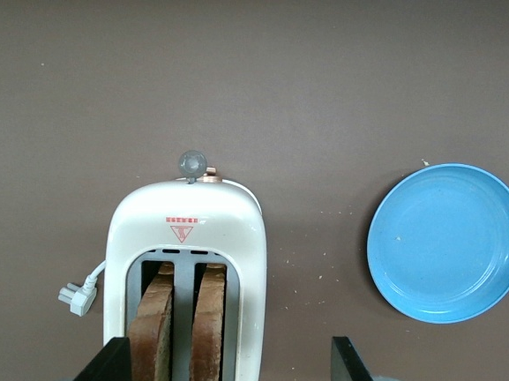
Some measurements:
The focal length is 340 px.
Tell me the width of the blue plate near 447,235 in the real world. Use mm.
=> 196 millimetres
